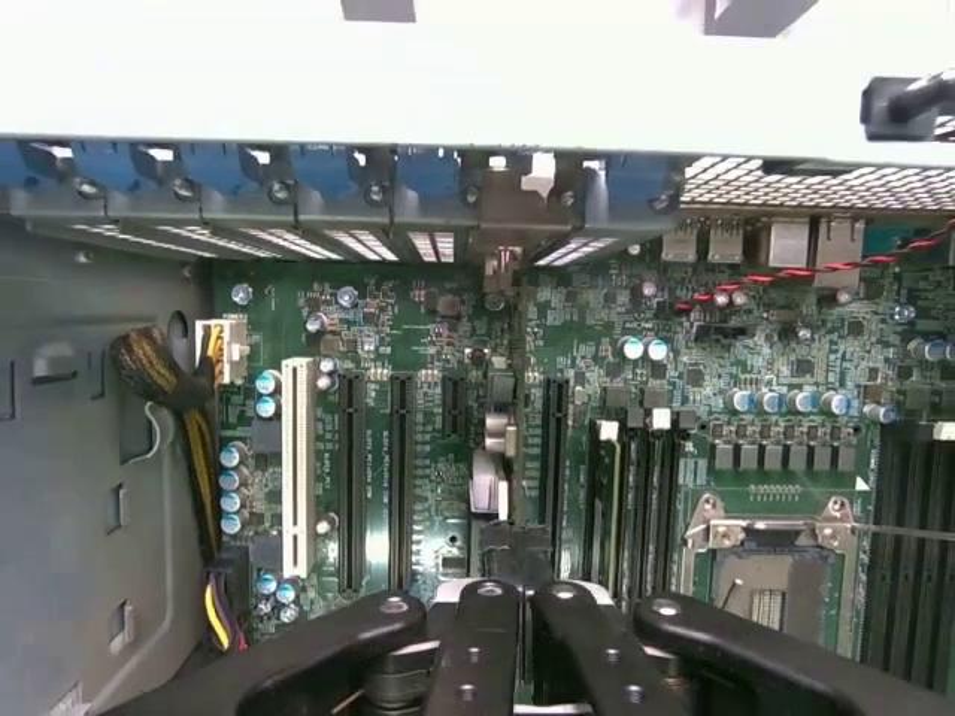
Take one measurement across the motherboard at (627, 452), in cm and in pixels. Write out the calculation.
Physical size ≈ 30.2 cm
Opposite edges: (219, 424), (942, 475)
Apparent size = sqrt((942 - 219)^2 + (475 - 424)^2) = 725 px
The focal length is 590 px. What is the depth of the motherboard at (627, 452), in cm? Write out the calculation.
Depth = focal length * physical size / apparent size = 590 * 30.2 / 725 = 24.6 cm
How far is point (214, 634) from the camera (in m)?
0.23
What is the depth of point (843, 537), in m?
0.25
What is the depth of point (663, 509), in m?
0.24
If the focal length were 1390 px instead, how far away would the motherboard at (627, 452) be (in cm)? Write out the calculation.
Depth = focal length * physical size / apparent size = 1390 * 30.2 / 725 = 57.9 cm
